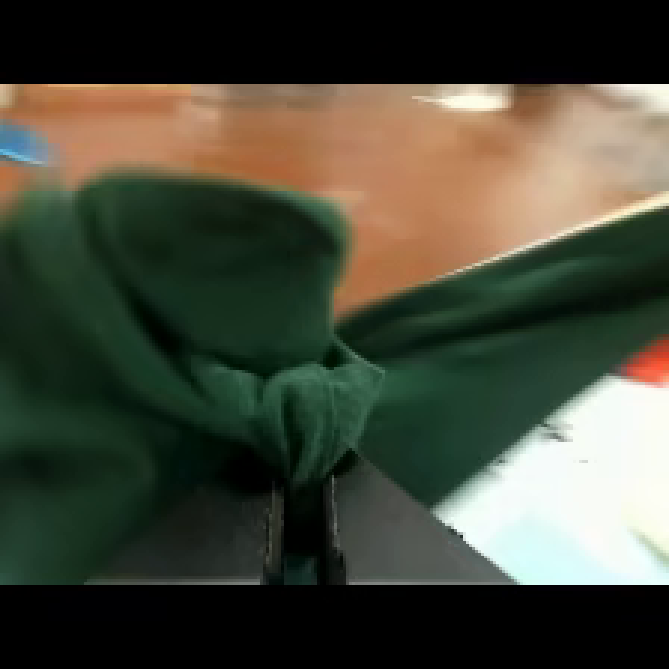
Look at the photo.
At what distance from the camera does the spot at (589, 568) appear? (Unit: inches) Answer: approx. 36.3 inches
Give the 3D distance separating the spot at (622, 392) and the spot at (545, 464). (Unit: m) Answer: approx. 0.321 metres
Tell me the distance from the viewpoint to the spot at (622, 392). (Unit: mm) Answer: approx. 1272 millimetres
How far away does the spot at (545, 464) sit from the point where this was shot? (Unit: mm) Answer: approx. 1048 millimetres
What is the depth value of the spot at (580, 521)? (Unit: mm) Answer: approx. 982 millimetres
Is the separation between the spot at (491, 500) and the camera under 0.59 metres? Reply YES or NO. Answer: NO
